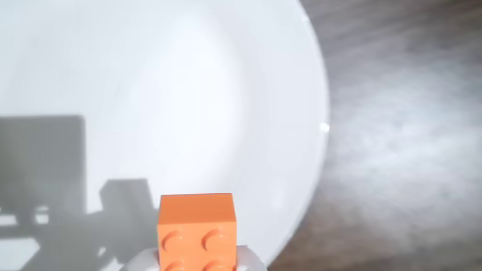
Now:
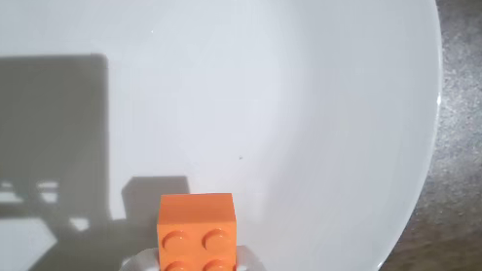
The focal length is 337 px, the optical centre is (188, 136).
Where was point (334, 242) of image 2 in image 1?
[261, 221]
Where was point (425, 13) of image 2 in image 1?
[320, 65]
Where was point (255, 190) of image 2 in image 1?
[210, 188]
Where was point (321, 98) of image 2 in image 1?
[256, 122]
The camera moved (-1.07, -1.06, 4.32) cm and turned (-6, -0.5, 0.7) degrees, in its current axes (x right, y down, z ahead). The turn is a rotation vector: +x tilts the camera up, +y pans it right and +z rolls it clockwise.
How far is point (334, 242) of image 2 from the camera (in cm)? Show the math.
In image 1: (261, 221)
Lens distortion: small
With the camera's turn undone = (261, 221) rotated by (6, 0.5, -0.7) degrees = (263, 184)
Disparity in x = 263 - 334 = -71 px
Pixels from centre = 263 - 188 = 75 px
Depth = (focal length * move right - pixels from centre * move ahead) / disparity = (337 * (-1.07) - 75 * 4.32) / (-71) = (-360.59 - 324) / (-71) = -684.59 / (-71) = 9.6 cm
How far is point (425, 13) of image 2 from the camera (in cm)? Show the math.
In image 1: (320, 65)
Lens distortion: small
With the camera's turn undone = (320, 65) rotated by (6, 0.5, -0.7) degrees = (326, 25)
Disparity in x = 326 - 425 = -99 px
Pixels from centre = 326 - 188 = 138 px
Depth = (focal length * move right - pixels from centre * move ahead) / disparity = (337 * (-1.07) - 138 * 4.32) / (-99) = (-360.59 - 596.16) / (-99) = -956.75 / (-99) = 9.7 cm
